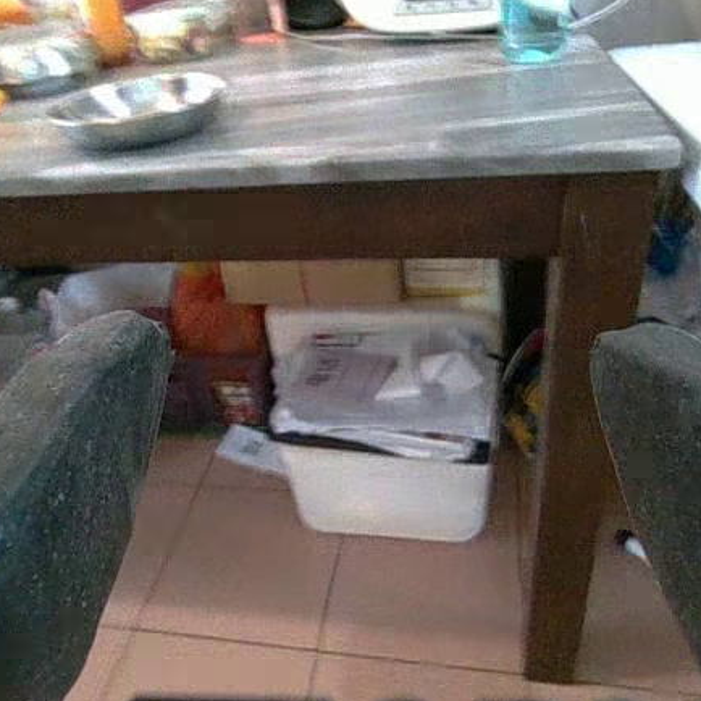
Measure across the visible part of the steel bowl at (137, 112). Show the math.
Real span ≈ 13.0 cm
Edge pixels: (58, 125), (218, 99)
Span in the image = √((218 - 58)² + (125 - 99)²) = 162 px
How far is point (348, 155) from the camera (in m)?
0.462
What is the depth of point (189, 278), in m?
1.206
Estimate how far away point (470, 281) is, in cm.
110.4
